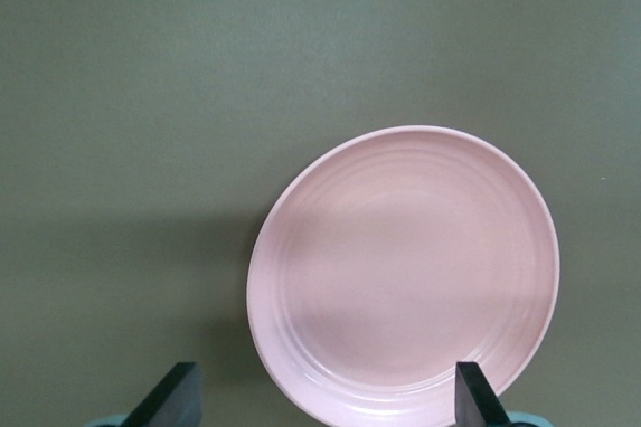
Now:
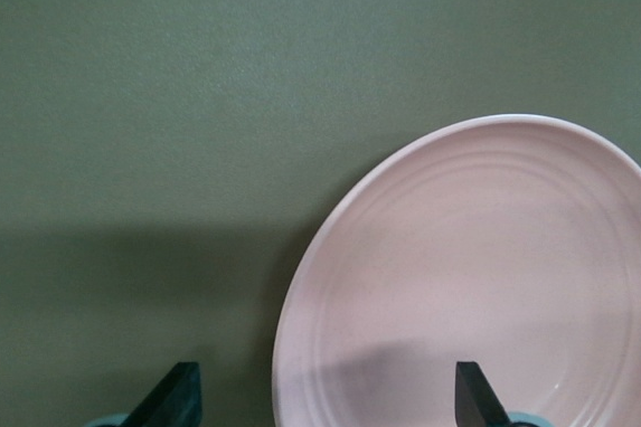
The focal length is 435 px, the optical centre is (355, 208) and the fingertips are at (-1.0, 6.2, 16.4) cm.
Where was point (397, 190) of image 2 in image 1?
[331, 180]
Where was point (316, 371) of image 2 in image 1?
[286, 319]
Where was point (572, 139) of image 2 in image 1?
[468, 144]
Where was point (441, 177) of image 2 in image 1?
[367, 169]
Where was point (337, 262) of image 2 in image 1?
[288, 235]
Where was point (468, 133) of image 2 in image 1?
[383, 138]
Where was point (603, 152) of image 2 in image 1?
[495, 157]
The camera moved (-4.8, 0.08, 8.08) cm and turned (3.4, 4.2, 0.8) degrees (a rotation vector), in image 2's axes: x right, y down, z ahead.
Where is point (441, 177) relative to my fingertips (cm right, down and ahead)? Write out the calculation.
In image 1: (367, 169)
Lens distortion: small
With the camera's turn undone = (367, 169) rotated by (-3.4, -4.2, -0.8) degrees = (335, 195)
Parallax in x = 335 - 441 = -106 px
Pixels from centre = 335 - 355 = -20 px
Depth = (focal length * move right - pixels from centre * move ahead) / parallax = (435 * (-4.8) - (-20) * 8.08) / (-106) = (-2088 - (-161.6)) / (-106) = -1926.4 / (-106) = 18.2 cm
Right of the camera = (x - centre x) * depth / focal length = (441 - 355) * 18.2 / 435 = 3.6 cm
Down from the camera = (y - centre y) * depth / focal length = (177 - 208) * 18.2 / 435 = -1.3 cm
From the fingertips = (right, down, depth) - fingertips = (3.6, -1.3, 18.2) - (-1.0, 6.2, 16.4) = (4.6, -7.5, 1.8) cm
Would closing now pinch that exact spot? no
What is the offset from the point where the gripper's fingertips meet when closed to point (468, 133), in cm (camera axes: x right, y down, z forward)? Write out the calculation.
In image 1: (383, 138)
Lens distortion: small
With the camera's turn undone = (383, 138) rotated by (-3.4, -4.2, -0.8) degrees = (350, 164)
Parallax in x = 350 - 468 = -118 px
Pixels from centre = 350 - 355 = -5 px
Depth = (focal length * move right - pixels from centre * move ahead) / parallax = (435 * (-4.8) - (-5) * 8.08) / (-118) = (-2088 - (-40.4)) / (-118) = -2047.6 / (-118) = 17.4 cm
Right of the camera = (x - centre x) * depth / focal length = (468 - 355) * 17.4 / 435 = 4.5 cm
Down from the camera = (y - centre y) * depth / focal length = (133 - 208) * 17.4 / 435 = -3.0 cm
From the fingertips = (right, down, depth) - fingertips = (4.5, -3.0, 17.4) - (-1.0, 6.2, 16.4) = (5.5, -9.2, 1.0) cm
Would closing now pinch that exact spot? no
